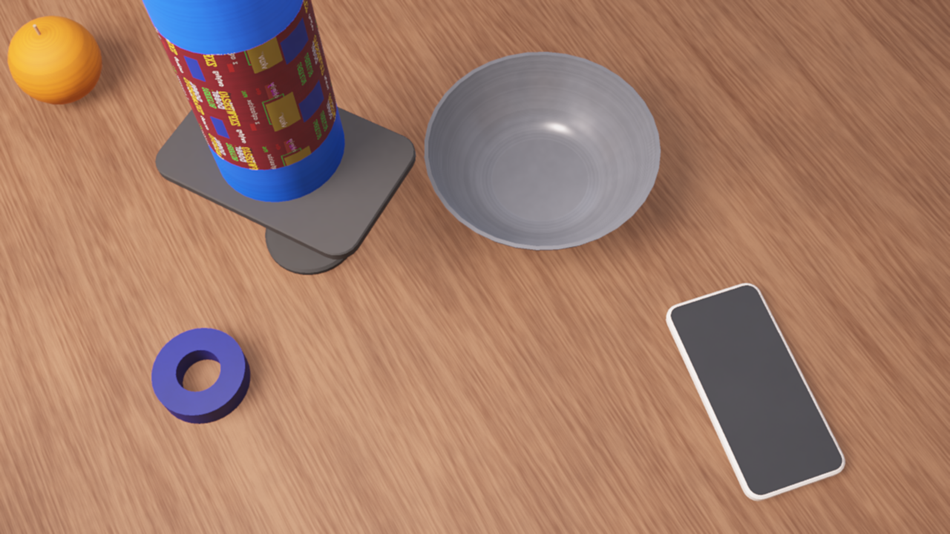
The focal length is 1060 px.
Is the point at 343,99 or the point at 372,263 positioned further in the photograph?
the point at 343,99

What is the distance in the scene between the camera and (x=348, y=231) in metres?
0.69

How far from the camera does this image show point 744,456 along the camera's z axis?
28.46 inches

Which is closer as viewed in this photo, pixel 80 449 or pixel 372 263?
pixel 80 449

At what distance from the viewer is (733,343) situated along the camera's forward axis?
76.1cm

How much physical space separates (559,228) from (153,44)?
1.285 feet

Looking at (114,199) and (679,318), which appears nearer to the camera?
(679,318)

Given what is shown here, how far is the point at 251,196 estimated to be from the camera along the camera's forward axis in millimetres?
702

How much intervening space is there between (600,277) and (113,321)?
36.8 centimetres

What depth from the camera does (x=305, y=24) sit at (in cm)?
59.1

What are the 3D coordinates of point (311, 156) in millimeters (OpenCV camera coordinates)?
(-105, -70, 674)

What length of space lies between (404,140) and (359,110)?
0.17 m

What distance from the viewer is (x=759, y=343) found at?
0.76 m

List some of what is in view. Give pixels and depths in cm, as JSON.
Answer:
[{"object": "phone", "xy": [754, 392], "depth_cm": 74.3}]

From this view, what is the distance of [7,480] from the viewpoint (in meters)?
0.74

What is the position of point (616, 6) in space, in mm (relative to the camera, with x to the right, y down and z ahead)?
(123, -226, 916)

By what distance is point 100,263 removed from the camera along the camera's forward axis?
81.5 centimetres

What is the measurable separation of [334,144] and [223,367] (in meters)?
0.18
